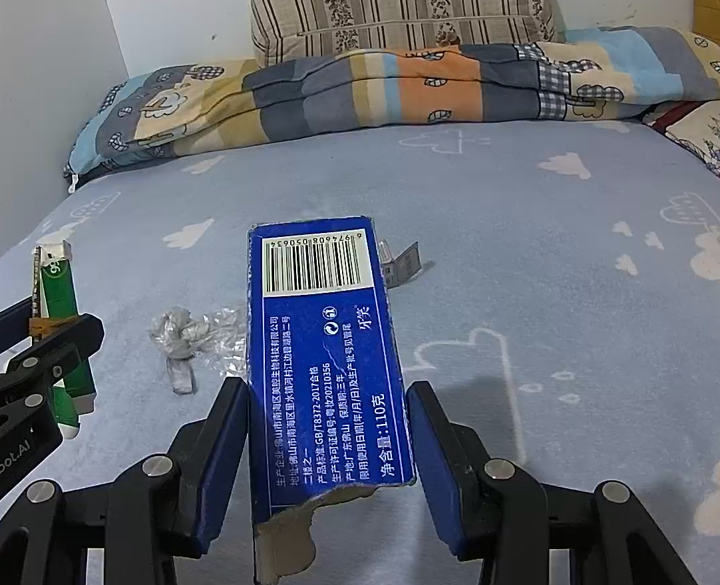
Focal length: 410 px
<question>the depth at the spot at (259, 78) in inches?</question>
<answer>31.3</answer>
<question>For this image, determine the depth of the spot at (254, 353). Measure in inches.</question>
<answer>4.7</answer>
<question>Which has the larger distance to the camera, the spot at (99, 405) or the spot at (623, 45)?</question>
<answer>spot at (623, 45)</answer>
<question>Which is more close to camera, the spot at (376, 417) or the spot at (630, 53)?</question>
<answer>spot at (376, 417)</answer>
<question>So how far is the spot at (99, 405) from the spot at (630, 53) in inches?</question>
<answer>41.3</answer>
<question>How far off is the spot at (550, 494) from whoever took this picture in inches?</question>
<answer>2.8</answer>
